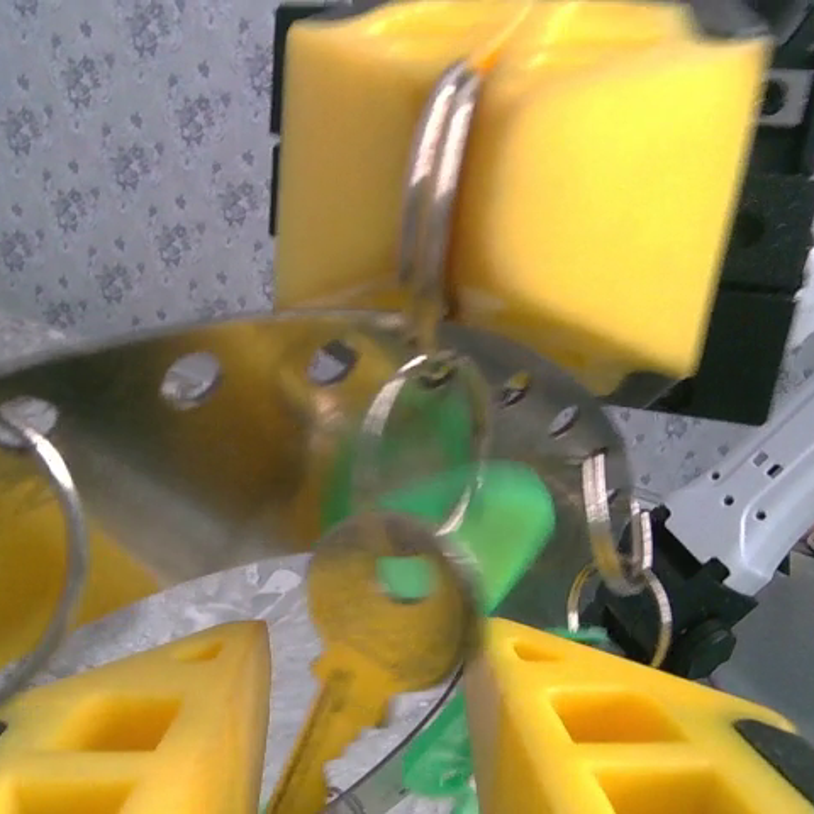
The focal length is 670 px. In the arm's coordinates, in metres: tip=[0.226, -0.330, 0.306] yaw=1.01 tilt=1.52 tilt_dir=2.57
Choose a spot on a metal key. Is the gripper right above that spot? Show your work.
Metal key: at (382, 619)
Where the gripper would land: (365, 658)
Gap right in the picture ≈ -0.002 m
Gap up in the picture ≈ -0.006 m (as if seen from straight overhead; perspective puts the point's pixel above the landing spot)
Picture right, in the arm's axes = (cos(yaw), sin(yaw)) = (cos(1.01), sin(1.01)) = (0.532, 0.847)
Picture up, in the arm's axes = (-sin(yaw), cos(yaw)) = (-0.847, 0.532)
Move = gap right × picture right + gap up × picture up = -0.002 × (0.532, 0.847) + (-0.006) × (-0.847, 0.532) = (0.004, -0.005) m
Goal = tip + move = (0.226, -0.330) + (0.004, -0.005) = (0.230, -0.335) m
Distance to move = √(0.004² + (-0.005)²) = 0.006 m
Lined up (within 0.02 m)? 0.006 < 0.02, so yes
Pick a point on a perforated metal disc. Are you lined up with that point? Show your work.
Perforated metal disc: at (144, 424)
Where the gripper would land: (365, 658)
Gap right in the picture ≈ -0.032 m
Gap up in the picture ≈ -0.012 m (as if seen from straight overhead; perspective puts the point's pixel above the landing spot)
Picture right, in the arm's axes = (cos(yaw), sin(yaw)) = (cos(1.01), sin(1.01)) = (0.532, 0.847)
Picture up, in the arm's axes = (-sin(yaw), cos(yaw)) = (-0.847, 0.532)
Move = gap right × picture right + gap up × picture up = -0.032 × (0.532, 0.847) + (-0.012) × (-0.847, 0.532) = (-0.007, -0.033) m
Goal = tip + move = (0.226, -0.330) + (-0.007, -0.033) = (0.219, -0.363) m
Distance to move = √((-0.007)² + (-0.033)²) = 0.034 m
Lined up (within 0.02 m)? 0.034 ≥ 0.02, so no
